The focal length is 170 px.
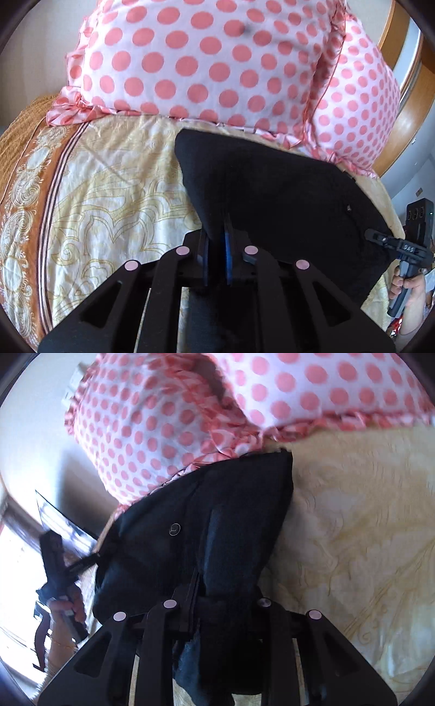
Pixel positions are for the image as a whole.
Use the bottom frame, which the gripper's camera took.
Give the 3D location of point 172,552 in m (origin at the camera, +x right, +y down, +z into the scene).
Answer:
(-0.041, 0.021, 0.147)

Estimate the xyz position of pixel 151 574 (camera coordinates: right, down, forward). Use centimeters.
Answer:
(-6.6, 4.6, 15.4)

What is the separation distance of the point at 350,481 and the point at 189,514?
0.512 feet

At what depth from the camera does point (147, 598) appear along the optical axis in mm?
139

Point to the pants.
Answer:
(231, 515)

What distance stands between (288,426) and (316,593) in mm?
215

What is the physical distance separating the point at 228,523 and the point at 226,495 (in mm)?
32

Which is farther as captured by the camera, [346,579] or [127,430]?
[127,430]

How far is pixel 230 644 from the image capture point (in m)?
0.069

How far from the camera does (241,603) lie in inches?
3.16

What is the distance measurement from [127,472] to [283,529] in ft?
1.264

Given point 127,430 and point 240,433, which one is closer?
point 240,433

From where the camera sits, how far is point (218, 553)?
0.347 ft

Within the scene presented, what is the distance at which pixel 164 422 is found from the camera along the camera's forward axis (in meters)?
0.255

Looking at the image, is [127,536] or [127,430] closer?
[127,536]

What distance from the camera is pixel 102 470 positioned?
1.264 feet

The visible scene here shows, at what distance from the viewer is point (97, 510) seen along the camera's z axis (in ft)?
2.752

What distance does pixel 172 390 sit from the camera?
0.219 m
